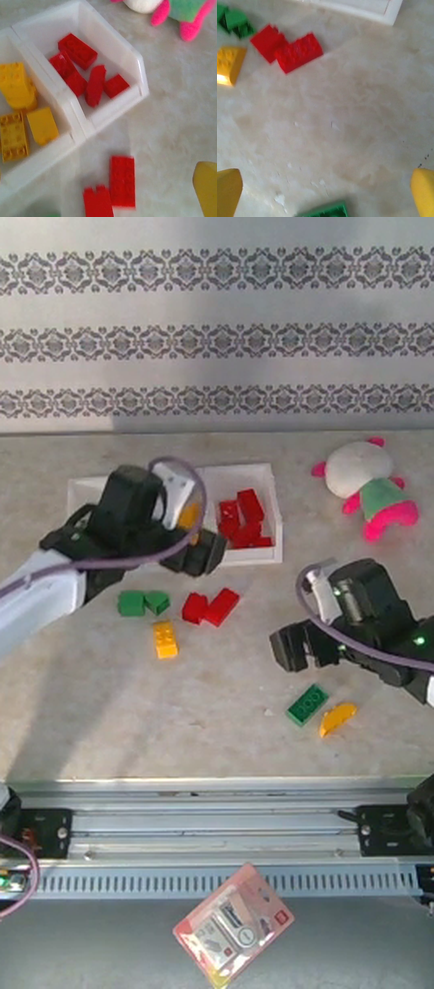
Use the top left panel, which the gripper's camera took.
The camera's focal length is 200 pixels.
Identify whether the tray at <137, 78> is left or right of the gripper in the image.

right

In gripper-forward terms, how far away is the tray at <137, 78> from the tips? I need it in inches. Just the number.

7.9

